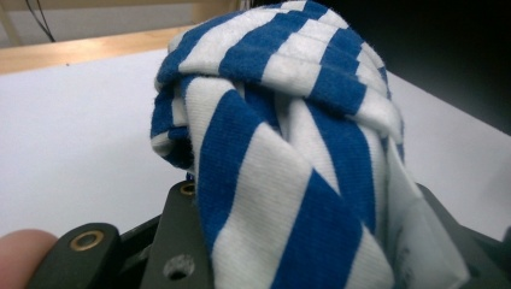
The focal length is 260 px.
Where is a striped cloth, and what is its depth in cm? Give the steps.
Pixel: (277, 118)
Edge pixels: (152, 145), (385, 145)
Size in pixels = 385 - 152 = 233 px
Real size: about 6.7 cm
Depth = focal length * real size / size in pixels = 260 * 6.7 / 233 = 7.5 cm
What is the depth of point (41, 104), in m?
0.238
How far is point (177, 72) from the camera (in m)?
0.070
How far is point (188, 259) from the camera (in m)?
0.059
